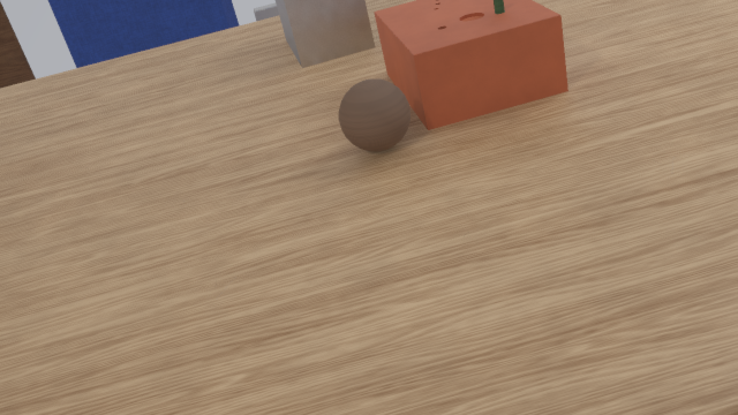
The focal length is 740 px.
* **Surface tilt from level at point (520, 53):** 90 degrees
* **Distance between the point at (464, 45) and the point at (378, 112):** 9.1 centimeters
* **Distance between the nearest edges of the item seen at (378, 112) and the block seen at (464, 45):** 1.4 centimeters
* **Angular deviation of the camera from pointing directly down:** 62 degrees
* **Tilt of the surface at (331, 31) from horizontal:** 90 degrees
